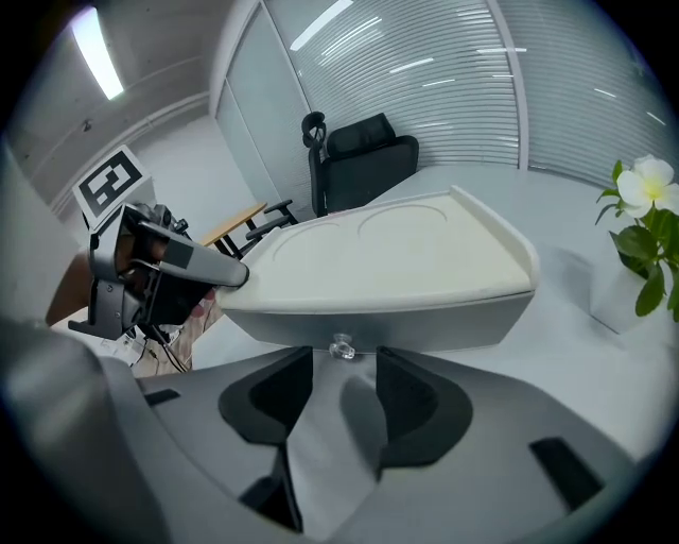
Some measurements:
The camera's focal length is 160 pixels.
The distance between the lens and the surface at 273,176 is 163.9 centimetres.
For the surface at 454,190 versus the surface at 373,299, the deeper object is the surface at 454,190.
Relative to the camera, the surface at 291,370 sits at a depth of 7.2 centimetres.
